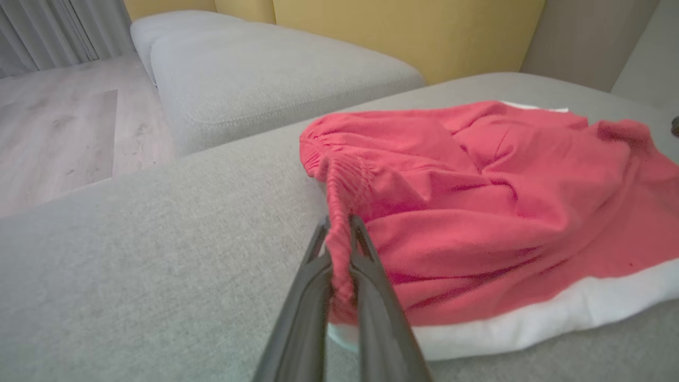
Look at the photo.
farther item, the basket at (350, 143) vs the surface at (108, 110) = no basket visible
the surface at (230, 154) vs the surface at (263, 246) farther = surface at (230, 154)
